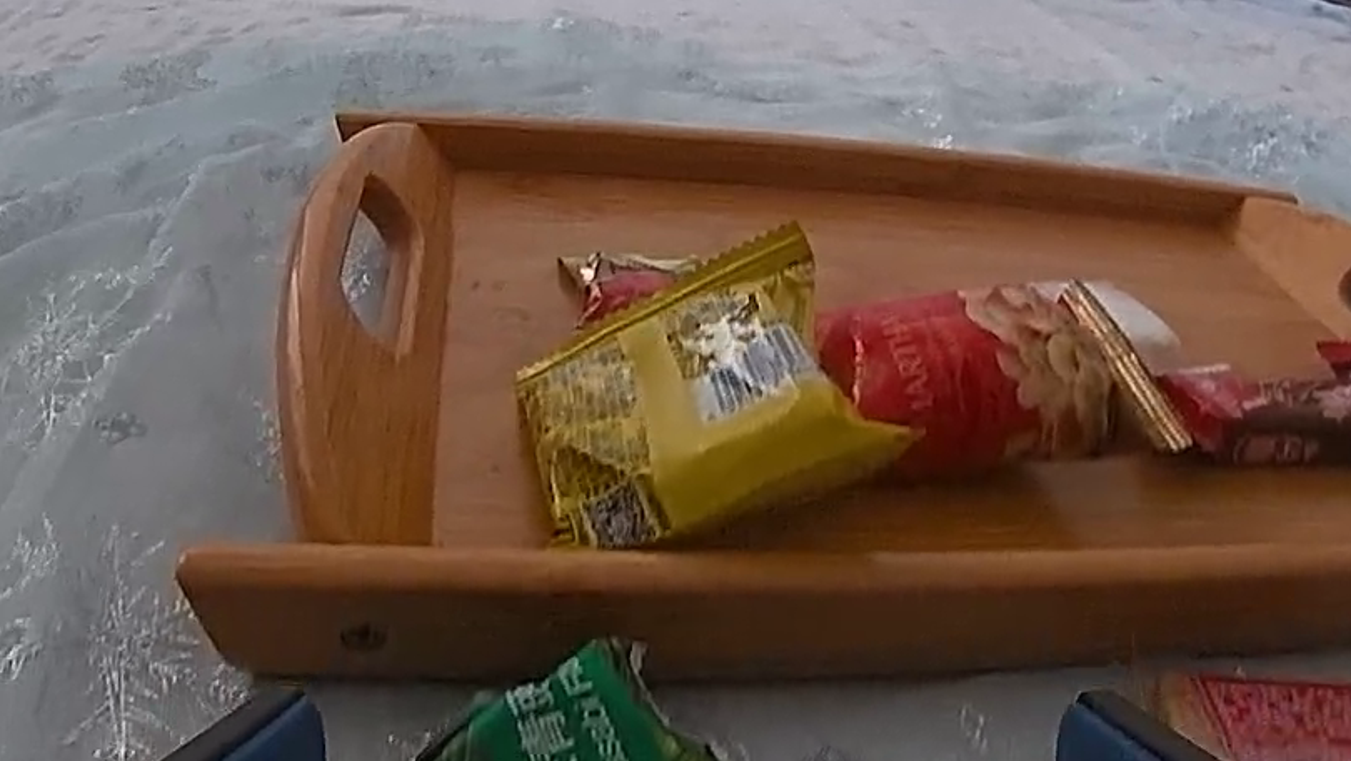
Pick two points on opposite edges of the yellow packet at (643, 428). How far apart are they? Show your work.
Physical span ≈ 5.9 cm
Endpoints: (536, 474), (817, 356)
Span in the image = √((817 - 536)² + (474 - 356)²) = 305 px
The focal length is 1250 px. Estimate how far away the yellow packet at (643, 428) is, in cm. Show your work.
Depth = focal length × physical span / span in the image = 1250 × 5.9 / 305 = 24.2 cm
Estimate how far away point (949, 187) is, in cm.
44.4
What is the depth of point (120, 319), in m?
0.294
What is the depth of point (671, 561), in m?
0.211
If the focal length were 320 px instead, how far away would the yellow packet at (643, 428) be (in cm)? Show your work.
Depth = focal length × physical span / span in the image = 320 × 5.9 / 305 = 6.2 cm
